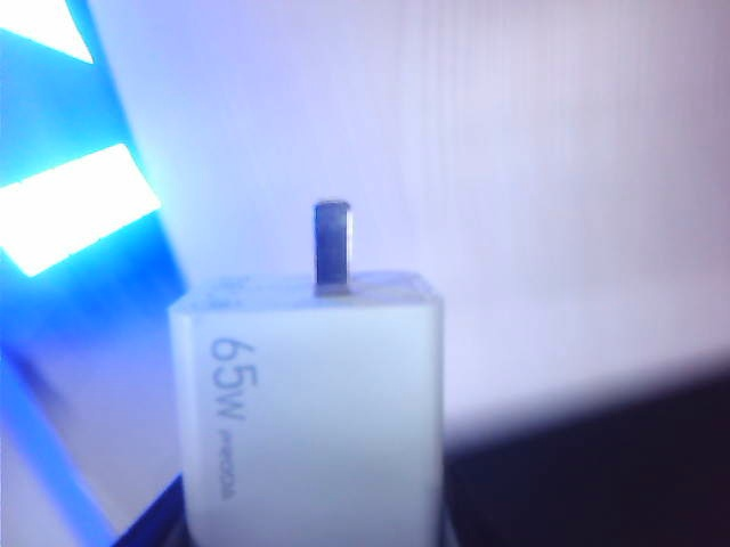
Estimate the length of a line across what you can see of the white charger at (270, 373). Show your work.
Real span: about 3.9 cm
Edges: (176, 373), (441, 373)
Span in pixels = 441 - 176 = 265 px
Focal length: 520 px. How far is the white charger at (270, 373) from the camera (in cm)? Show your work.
Distance = focal length * real span / span in pixels = 520 * 3.9 / 265 = 7.7 cm
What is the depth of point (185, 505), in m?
0.081
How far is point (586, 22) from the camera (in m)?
0.184
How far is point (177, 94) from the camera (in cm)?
19.6
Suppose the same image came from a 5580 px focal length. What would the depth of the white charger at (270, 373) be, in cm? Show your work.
Distance = focal length * real span / span in pixels = 5580 * 3.9 / 265 = 82.1 cm
